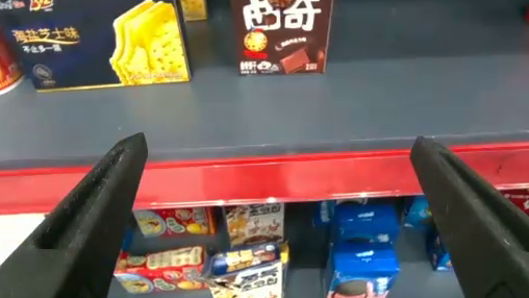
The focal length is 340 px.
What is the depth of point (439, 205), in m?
0.102
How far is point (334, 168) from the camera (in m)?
0.278
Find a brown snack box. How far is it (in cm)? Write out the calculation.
Position in the image: (280, 1)
Edge pixels: (233, 24), (329, 24)
Size in pixels = 329 - 233 = 96 px
True size ≈ 8.9 cm
Depth = focal length · true size / size in pixels = 340 · 8.9 / 96 = 31.5 cm
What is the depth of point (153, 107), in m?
0.320
